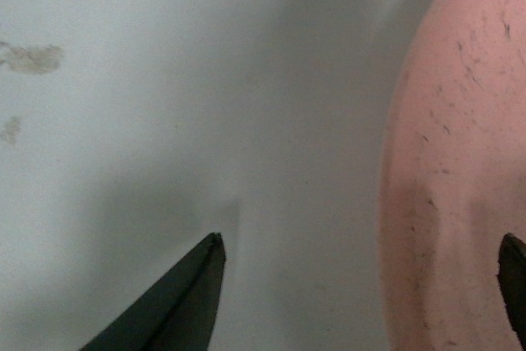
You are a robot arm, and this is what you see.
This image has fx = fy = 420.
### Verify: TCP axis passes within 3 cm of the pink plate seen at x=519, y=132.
nope

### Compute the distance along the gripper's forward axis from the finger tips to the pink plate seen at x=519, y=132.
1.3 in.

